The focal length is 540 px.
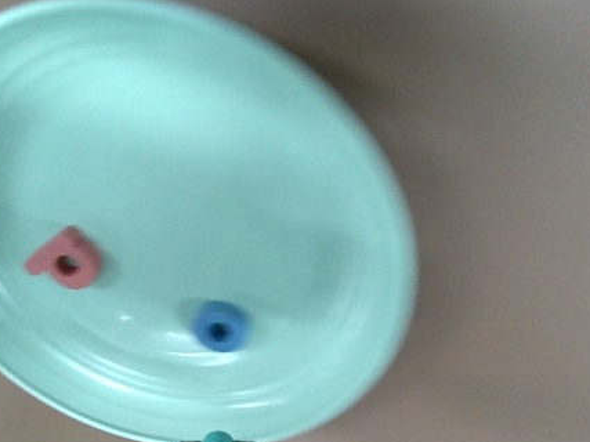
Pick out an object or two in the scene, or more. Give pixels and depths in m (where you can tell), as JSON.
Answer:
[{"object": "red-pink foam letter", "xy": [65, 258], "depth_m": 0.225}, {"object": "round mint-green plate", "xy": [355, 166], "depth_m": 0.183}, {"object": "blue foam ring", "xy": [219, 326]}]

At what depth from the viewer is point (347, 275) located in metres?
0.211

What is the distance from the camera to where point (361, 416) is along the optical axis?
0.856 feet

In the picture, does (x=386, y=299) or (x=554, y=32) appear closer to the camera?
(x=554, y=32)

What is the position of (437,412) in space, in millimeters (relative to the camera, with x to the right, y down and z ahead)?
(68, 92, 255)

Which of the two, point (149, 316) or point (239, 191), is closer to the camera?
point (239, 191)

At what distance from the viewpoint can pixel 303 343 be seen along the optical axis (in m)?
0.229

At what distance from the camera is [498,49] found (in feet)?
0.580

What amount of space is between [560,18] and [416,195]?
0.225 feet

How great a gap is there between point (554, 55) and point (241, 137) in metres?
0.102

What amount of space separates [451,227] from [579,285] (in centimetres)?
5.6

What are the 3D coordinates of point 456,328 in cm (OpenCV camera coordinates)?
(6.8, 4.6, 23.0)

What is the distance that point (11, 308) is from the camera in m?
0.233

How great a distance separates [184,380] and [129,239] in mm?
76

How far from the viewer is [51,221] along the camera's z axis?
0.217 meters

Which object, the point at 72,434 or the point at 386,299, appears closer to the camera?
the point at 386,299

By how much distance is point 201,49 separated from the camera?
0.176 meters

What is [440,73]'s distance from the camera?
18.2cm
